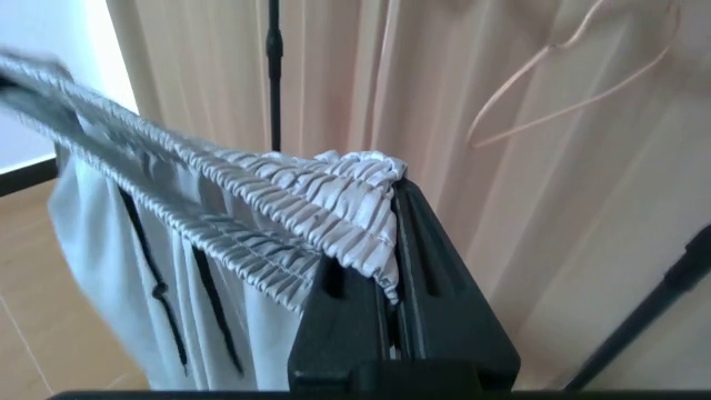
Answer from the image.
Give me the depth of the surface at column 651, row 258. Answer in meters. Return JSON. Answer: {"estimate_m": 0.622}
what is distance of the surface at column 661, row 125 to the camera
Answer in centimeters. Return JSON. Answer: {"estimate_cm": 51.6}
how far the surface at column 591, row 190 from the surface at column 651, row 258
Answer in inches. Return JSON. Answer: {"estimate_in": 6.4}
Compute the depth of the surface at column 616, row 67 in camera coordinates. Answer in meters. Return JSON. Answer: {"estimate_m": 0.511}
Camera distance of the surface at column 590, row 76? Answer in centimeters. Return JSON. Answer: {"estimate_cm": 53.3}
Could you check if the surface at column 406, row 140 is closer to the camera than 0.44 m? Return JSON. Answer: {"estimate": false}
